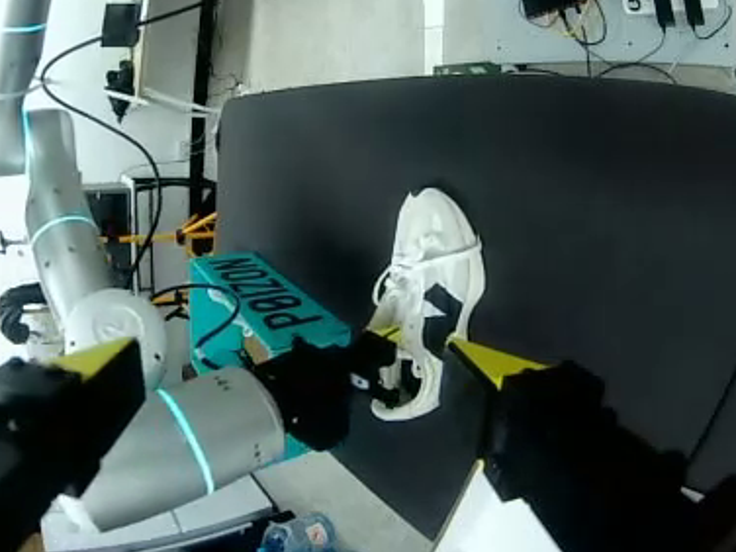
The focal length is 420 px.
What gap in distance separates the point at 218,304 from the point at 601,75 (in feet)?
3.737

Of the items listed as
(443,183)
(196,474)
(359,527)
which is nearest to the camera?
(196,474)

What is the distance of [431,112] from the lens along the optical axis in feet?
1.676

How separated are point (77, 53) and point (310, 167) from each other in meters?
2.787

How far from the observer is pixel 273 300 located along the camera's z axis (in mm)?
744

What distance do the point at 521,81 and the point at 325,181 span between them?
0.396 meters

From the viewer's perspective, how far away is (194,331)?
93.6cm

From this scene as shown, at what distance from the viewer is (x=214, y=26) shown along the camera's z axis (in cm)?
283.6

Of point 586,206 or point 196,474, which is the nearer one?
point 196,474

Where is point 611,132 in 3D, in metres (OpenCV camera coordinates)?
(0.251, -0.126, 0.342)

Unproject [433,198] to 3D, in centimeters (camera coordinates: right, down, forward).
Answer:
(7.8, -8.7, 47.1)

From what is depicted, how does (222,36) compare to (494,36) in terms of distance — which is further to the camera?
(222,36)

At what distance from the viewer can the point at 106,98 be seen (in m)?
2.417

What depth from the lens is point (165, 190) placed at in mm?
3002

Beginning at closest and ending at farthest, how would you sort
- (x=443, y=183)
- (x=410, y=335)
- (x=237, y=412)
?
(x=237, y=412) → (x=410, y=335) → (x=443, y=183)

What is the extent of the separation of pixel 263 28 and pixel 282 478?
10.536 feet

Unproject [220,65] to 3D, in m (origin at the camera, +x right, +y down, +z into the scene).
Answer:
(-1.142, -1.665, 2.815)

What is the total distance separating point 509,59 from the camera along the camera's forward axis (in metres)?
1.052

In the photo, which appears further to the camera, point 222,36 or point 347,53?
point 222,36

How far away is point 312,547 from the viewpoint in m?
2.257

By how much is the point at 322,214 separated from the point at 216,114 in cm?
276.0

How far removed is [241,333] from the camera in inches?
40.78

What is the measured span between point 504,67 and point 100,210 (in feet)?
8.821
